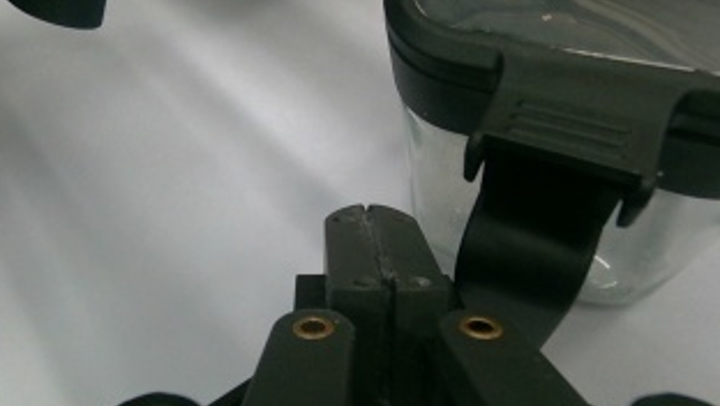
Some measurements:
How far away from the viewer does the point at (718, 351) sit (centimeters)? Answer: Estimated at 13.2 centimeters.
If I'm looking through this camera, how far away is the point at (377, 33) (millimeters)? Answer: Close to 206 millimeters.
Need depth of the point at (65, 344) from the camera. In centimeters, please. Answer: It's roughly 16.2 centimeters from the lens.
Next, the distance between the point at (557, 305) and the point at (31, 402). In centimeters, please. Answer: Somewhere around 16.5 centimeters.
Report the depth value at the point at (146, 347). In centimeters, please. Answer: Approximately 15.7 centimeters.
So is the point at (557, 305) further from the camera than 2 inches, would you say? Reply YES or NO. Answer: YES
